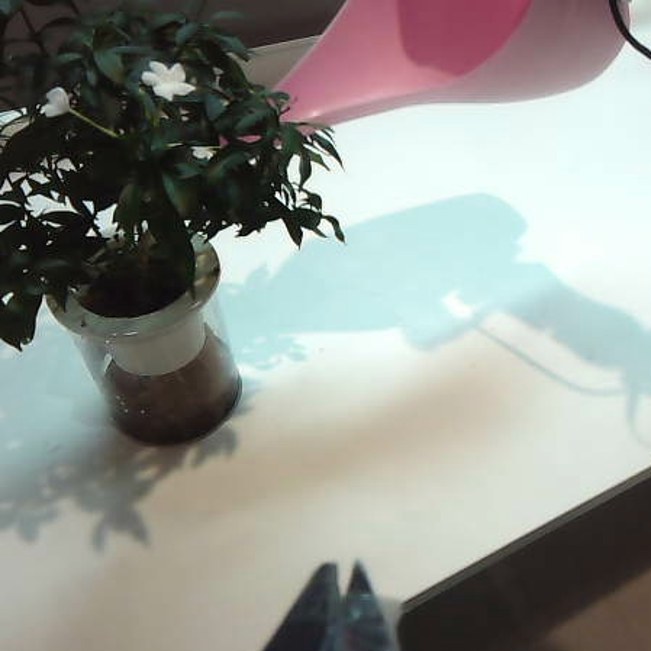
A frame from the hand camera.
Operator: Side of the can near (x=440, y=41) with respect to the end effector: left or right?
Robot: For alignment with the can near (x=440, y=41), the direction of travel is right.
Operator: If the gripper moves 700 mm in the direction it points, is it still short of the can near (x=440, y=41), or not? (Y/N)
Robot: N
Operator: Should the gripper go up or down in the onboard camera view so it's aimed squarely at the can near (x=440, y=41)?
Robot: In this camera frame, the fingers aim at the can near (x=440, y=41) once they move up.
